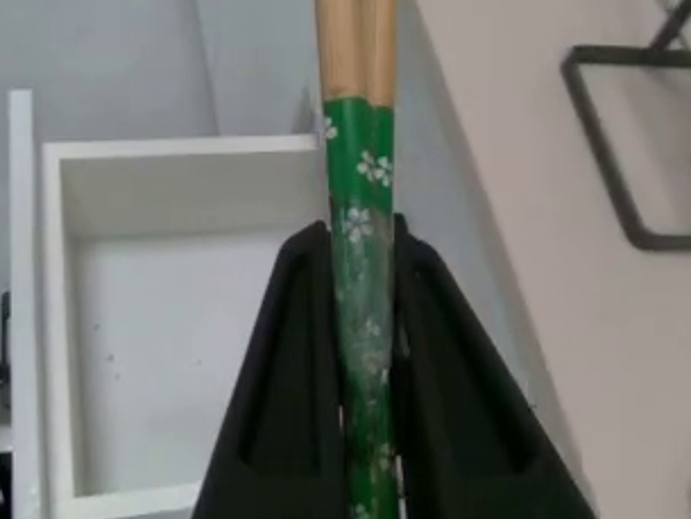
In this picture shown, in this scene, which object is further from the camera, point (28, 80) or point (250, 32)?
point (28, 80)

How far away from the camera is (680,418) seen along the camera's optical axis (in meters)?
0.308

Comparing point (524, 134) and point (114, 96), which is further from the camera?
point (114, 96)

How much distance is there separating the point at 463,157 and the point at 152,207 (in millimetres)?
435

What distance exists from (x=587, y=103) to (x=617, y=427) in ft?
0.539

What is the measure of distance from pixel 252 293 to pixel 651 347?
479 mm

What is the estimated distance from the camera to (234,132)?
1.070 meters

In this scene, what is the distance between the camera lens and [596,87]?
0.386m

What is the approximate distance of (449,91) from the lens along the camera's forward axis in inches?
14.50

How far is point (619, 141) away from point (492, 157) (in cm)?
6.8

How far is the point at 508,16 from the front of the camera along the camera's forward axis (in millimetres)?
405

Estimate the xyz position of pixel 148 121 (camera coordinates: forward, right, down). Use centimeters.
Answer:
(123.0, -33.6, -23.2)

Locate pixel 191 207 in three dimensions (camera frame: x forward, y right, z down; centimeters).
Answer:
(73.1, -15.6, -5.1)

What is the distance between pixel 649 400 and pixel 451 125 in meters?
0.155

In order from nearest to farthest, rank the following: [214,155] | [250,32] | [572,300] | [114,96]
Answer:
[572,300] → [214,155] → [250,32] → [114,96]

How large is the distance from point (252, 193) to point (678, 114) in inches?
17.03

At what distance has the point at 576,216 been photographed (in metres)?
0.348

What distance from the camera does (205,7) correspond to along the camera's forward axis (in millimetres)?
1267

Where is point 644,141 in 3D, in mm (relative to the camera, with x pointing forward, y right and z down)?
(375, 147, -58)

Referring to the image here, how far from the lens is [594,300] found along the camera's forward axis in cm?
32.7

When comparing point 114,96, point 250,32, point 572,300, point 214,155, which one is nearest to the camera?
point 572,300

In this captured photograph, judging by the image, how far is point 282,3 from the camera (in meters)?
0.735
